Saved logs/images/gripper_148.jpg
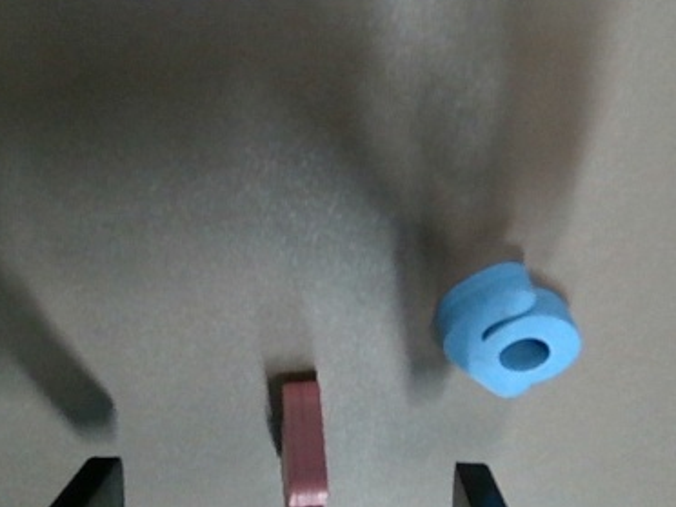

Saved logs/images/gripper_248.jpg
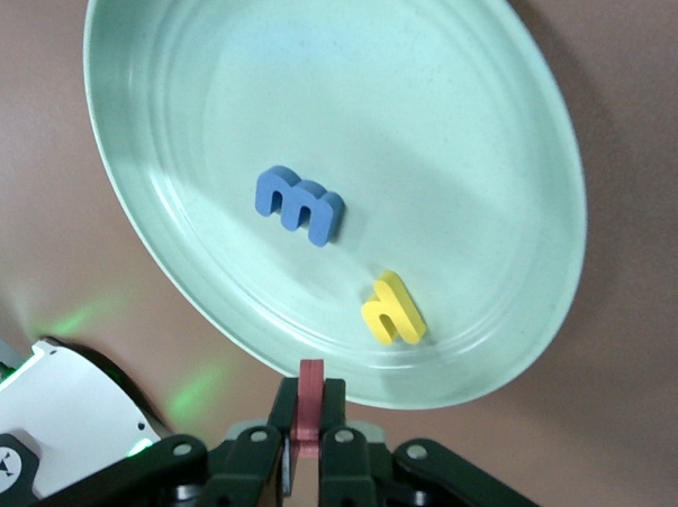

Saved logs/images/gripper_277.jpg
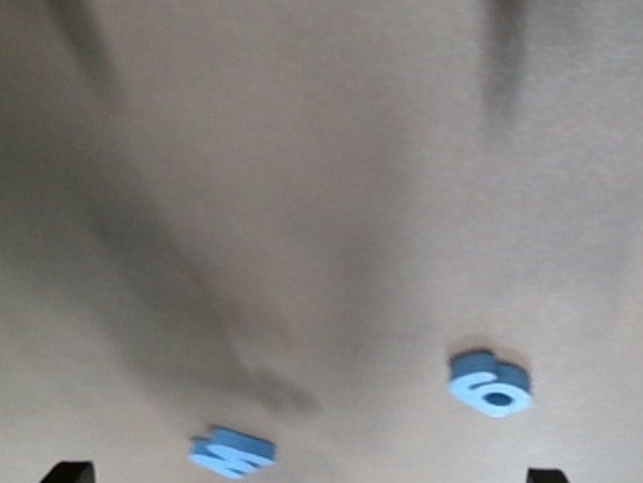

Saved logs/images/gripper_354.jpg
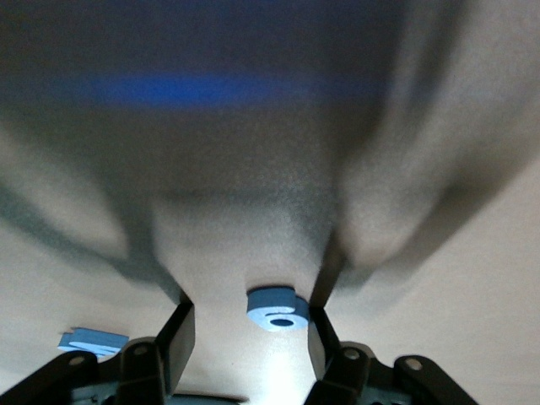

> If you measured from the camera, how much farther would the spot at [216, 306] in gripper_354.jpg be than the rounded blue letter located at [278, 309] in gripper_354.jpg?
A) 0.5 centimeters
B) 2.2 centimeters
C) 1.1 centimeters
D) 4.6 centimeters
B
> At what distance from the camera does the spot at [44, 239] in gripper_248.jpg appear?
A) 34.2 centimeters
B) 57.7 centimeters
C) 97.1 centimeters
A
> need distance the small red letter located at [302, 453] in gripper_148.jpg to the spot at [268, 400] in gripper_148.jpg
1.6 centimeters
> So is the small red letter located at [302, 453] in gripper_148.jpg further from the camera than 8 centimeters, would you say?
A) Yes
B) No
A
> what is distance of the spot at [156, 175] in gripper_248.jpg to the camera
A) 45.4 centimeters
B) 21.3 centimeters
B
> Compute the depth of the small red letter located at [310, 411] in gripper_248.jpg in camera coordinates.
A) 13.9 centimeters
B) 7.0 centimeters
A
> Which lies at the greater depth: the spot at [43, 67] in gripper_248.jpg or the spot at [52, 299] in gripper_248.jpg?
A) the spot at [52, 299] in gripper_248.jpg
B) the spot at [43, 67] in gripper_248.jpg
A
